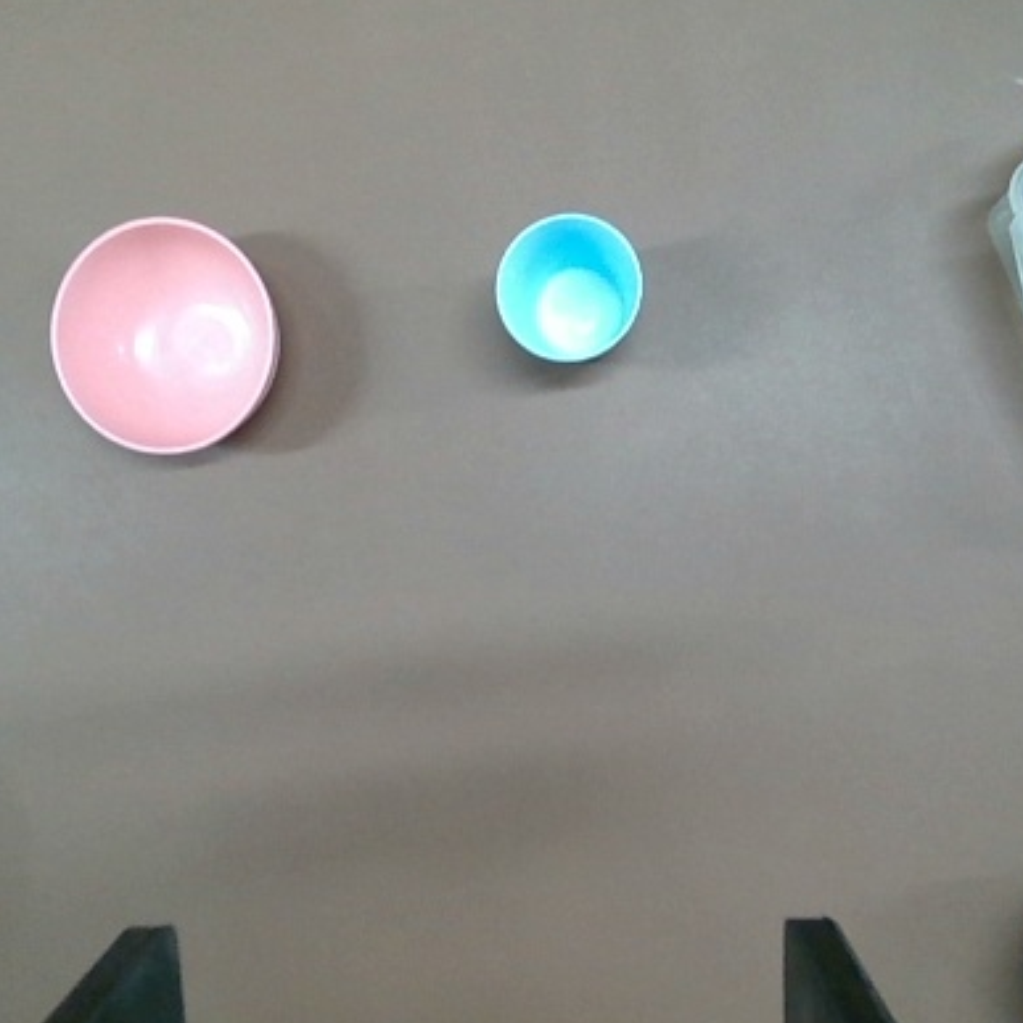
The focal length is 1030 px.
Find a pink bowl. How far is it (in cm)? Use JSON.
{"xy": [162, 331], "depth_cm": 62.4}
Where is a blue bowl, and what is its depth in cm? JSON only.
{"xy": [567, 281], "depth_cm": 60.3}
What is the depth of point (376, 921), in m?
0.655
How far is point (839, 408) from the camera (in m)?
0.603
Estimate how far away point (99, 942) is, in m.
0.675
